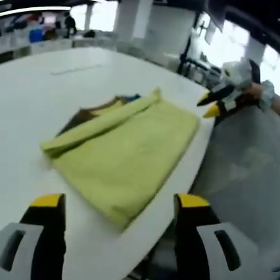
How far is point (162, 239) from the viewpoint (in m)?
0.15

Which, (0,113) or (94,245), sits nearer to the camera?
(94,245)

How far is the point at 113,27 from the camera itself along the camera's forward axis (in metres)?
3.40

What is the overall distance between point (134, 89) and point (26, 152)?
0.38 metres

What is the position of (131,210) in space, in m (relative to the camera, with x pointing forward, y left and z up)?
(0.166, 0.009, -0.092)

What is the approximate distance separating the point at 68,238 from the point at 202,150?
311 mm

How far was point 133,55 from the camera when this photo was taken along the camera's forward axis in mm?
3044

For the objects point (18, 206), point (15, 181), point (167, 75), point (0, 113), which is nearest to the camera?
point (18, 206)

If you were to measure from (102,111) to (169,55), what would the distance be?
2397mm

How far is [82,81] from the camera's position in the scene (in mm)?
422

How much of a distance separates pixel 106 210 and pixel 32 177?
117 millimetres

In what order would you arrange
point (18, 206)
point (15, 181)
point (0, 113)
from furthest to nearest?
point (0, 113)
point (15, 181)
point (18, 206)

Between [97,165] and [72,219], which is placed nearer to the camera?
[72,219]

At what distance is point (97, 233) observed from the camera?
0.442ft

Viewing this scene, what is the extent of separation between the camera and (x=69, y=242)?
11.4 cm

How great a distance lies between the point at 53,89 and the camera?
1.127 feet

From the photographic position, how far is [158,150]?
0.874 feet

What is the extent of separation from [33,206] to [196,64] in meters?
1.09

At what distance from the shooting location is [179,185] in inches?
8.78

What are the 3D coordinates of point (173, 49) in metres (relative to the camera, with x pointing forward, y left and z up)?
(3.888, -1.256, 3.007)

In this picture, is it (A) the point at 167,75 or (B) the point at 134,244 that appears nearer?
(B) the point at 134,244

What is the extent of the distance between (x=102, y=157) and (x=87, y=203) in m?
0.08

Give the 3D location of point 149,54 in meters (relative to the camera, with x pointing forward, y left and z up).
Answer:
(4.322, -0.444, 3.036)
